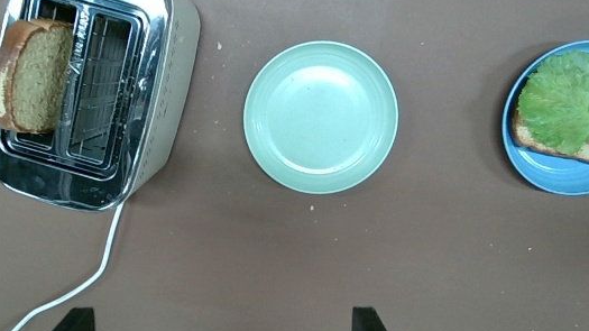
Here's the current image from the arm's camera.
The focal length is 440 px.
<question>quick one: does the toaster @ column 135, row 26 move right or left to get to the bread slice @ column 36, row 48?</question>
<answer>Left.</answer>
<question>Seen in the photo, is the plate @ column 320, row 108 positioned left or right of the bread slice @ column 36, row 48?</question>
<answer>Right.</answer>
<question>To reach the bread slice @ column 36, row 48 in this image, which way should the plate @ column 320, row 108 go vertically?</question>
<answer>Up.</answer>
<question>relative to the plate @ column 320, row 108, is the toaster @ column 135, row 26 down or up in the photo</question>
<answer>Up.</answer>
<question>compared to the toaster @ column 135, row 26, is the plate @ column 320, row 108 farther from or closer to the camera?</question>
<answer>Farther.</answer>
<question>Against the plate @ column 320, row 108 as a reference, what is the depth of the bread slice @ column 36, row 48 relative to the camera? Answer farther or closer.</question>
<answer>Closer.</answer>
